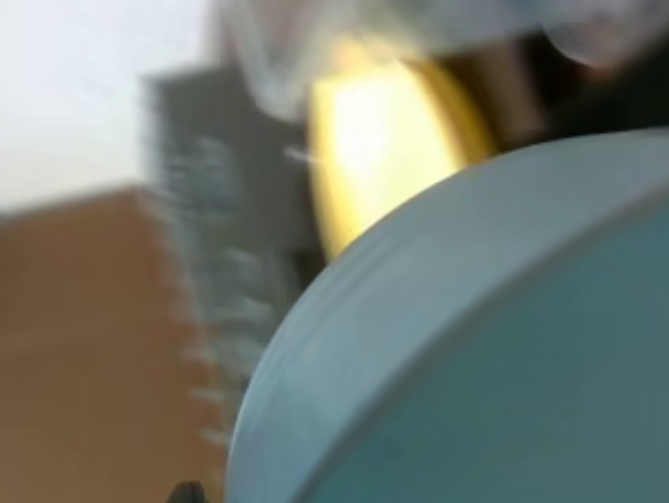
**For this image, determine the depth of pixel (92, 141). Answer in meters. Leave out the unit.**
0.975

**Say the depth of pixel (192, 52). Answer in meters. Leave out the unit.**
0.822

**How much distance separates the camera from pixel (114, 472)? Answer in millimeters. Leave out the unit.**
1089

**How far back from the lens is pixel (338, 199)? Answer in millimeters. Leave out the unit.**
452

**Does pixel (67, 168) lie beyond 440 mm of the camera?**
yes

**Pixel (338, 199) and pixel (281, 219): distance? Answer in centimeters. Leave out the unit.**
13.6

